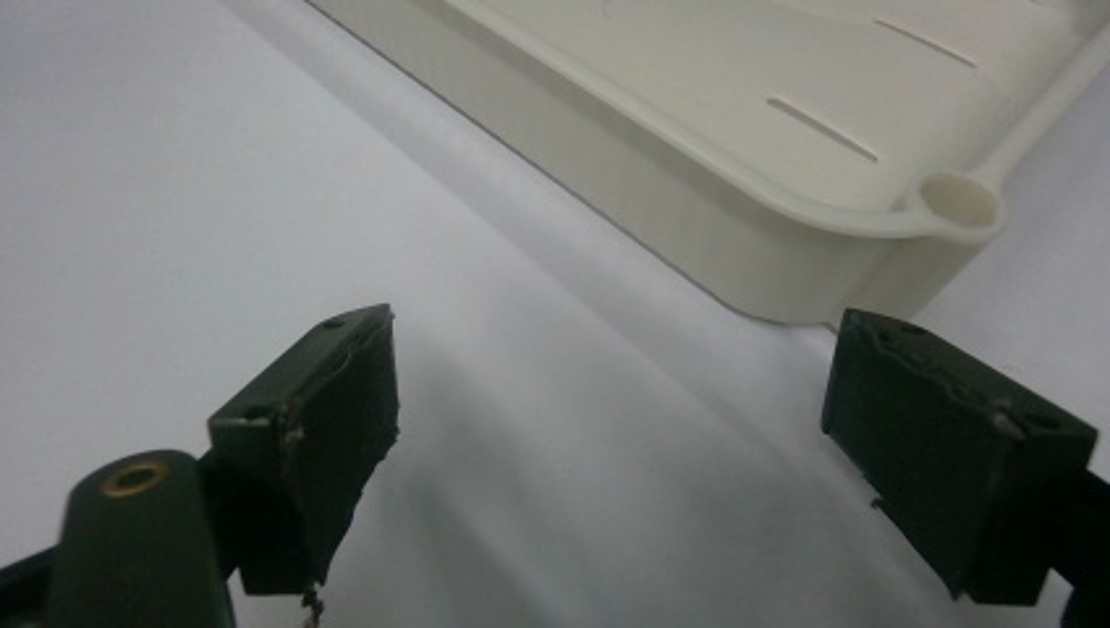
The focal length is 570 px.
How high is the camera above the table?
approx. 4.5 inches

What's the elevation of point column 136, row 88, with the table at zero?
approx. 0.0 inches

